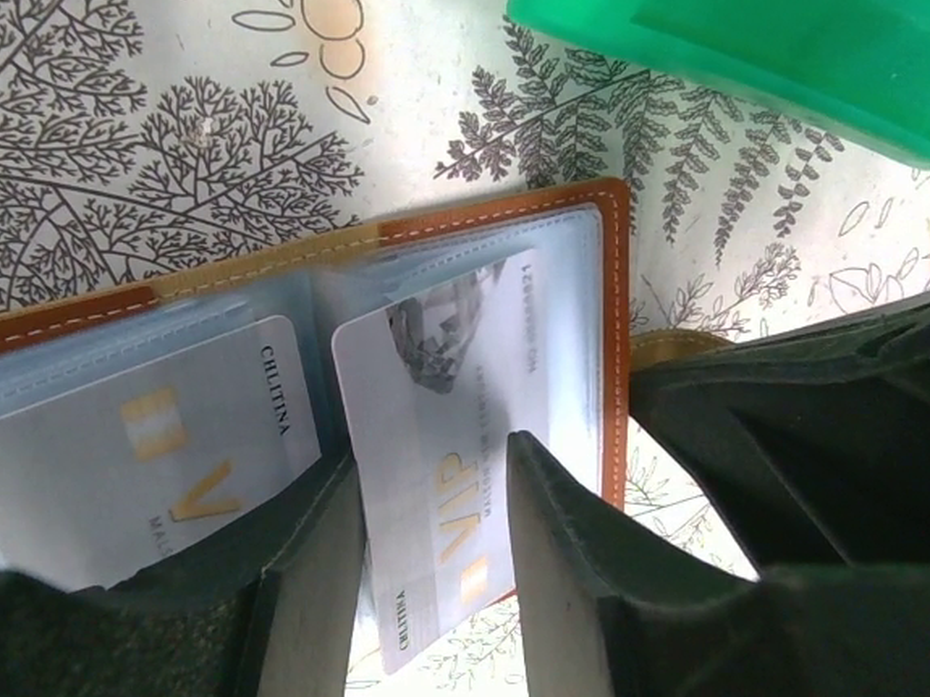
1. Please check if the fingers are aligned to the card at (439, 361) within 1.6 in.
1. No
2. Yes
2
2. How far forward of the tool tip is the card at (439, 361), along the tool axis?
6 mm
